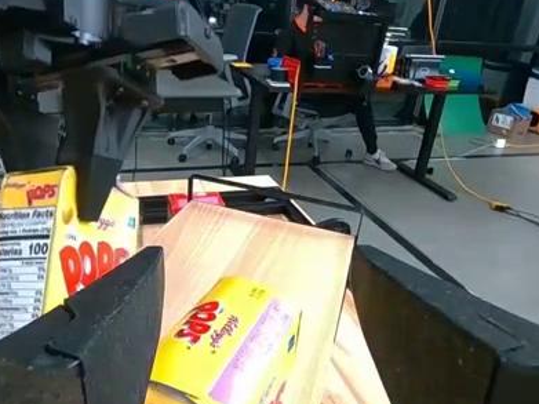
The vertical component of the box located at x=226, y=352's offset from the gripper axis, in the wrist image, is 1.9 inches down.
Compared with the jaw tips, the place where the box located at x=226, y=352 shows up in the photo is lower.
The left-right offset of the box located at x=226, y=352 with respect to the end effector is 0.3 inches left.
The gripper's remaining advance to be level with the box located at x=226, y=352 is 1.0 inches.
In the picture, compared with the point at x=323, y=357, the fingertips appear higher.
